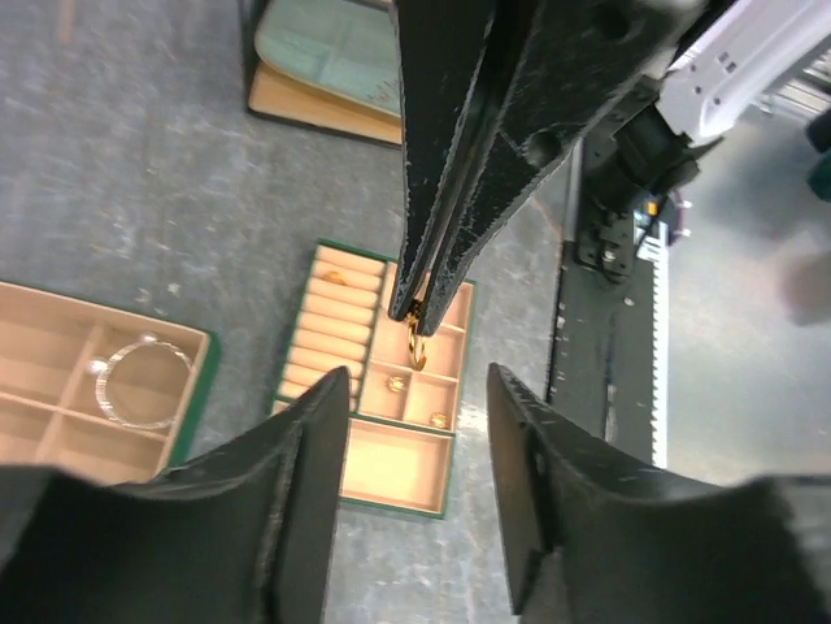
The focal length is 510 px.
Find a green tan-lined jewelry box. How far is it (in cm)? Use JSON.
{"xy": [405, 408], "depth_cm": 43.8}
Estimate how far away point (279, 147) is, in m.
0.506
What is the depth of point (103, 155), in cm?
45.6
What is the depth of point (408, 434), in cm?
44.1
